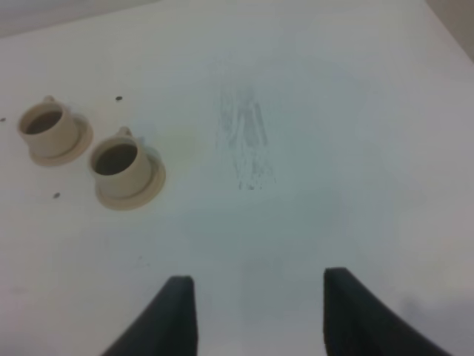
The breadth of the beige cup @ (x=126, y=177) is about 8 cm.
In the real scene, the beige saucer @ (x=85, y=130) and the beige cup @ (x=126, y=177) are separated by 14 cm, point to point.
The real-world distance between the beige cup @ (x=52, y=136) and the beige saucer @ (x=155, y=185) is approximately 13 cm.
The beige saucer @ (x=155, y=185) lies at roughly 48 cm from the camera.
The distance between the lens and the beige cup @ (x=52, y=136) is 50 cm.
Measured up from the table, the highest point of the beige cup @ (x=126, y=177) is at 5 cm.
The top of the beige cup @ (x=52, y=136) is 5 cm above the table.
